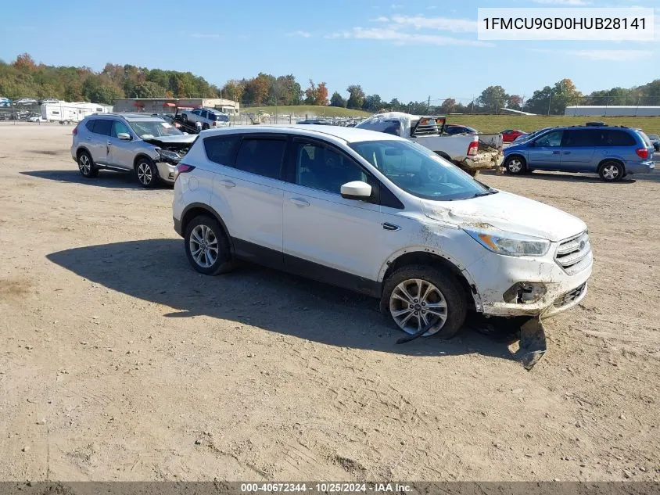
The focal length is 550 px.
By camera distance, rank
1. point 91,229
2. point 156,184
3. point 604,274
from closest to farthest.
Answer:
point 604,274, point 91,229, point 156,184

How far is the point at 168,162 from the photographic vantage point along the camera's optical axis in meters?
13.5

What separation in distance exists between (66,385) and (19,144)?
27155 millimetres

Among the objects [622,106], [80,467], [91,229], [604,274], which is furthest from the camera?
[622,106]

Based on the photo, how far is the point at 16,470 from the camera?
3.16 metres

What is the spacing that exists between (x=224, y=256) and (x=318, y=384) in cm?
271

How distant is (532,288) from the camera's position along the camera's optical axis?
15.0ft

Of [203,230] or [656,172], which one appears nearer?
[203,230]

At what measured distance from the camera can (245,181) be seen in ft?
20.0

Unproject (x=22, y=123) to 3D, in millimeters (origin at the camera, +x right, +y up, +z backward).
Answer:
(-31294, 12564, -56241)

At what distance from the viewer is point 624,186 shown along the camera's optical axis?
54.5 feet

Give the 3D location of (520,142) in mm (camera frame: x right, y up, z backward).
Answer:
(7002, 3853, -20323)

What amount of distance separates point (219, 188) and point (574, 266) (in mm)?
3810

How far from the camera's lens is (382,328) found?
17.1 feet

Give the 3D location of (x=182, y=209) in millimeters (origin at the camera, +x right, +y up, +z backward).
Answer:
(-1798, 458, -6743)

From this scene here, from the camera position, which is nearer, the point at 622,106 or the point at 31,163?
the point at 31,163

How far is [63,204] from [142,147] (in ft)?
9.79

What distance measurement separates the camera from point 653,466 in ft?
10.7

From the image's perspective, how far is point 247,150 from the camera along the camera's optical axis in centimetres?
624

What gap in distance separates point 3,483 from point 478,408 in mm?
2964

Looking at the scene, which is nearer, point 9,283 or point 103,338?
point 103,338

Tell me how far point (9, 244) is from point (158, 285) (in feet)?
10.4

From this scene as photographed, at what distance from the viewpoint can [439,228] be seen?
4.71 meters
